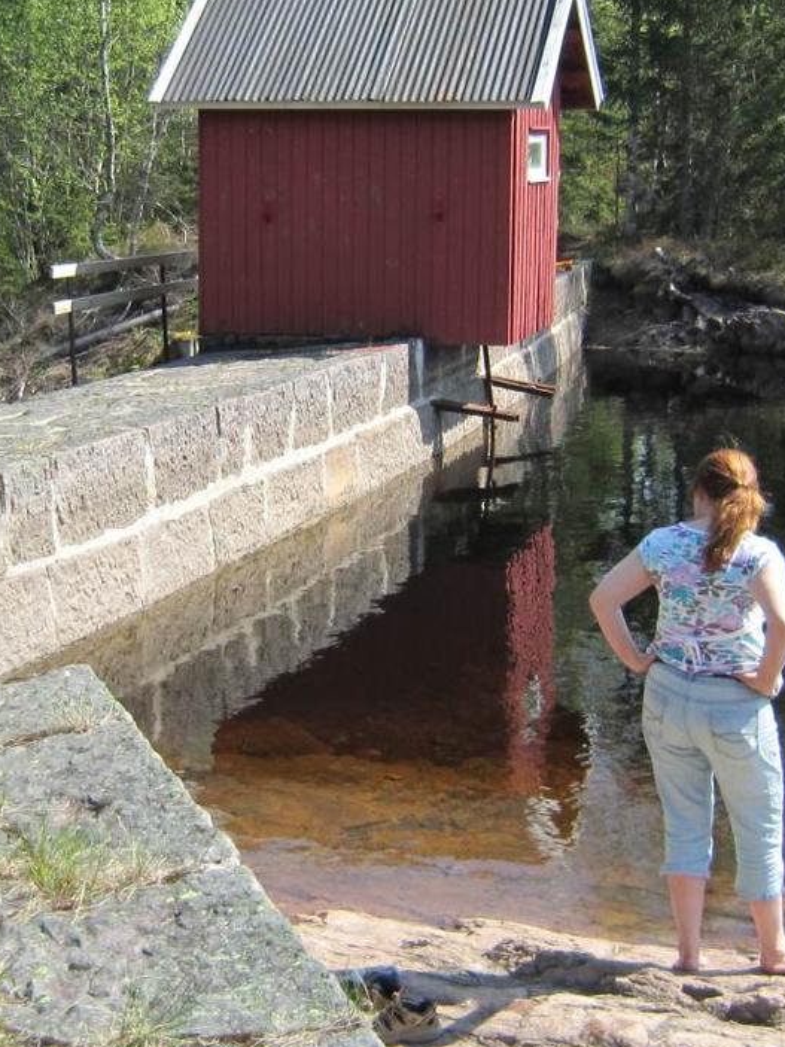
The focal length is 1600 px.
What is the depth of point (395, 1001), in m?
4.30
